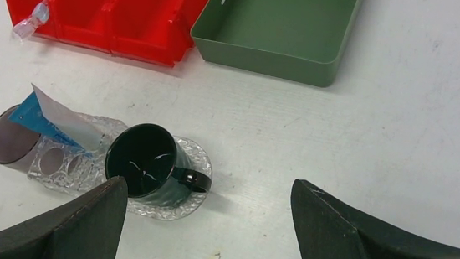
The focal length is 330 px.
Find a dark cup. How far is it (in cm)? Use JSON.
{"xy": [145, 155], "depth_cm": 43.2}
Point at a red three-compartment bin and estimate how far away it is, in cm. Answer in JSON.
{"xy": [129, 2], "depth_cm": 52.0}
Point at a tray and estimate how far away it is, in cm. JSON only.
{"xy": [278, 17], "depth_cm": 50.2}
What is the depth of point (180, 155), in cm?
37.0
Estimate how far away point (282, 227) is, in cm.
38.8
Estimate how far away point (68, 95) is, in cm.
55.7
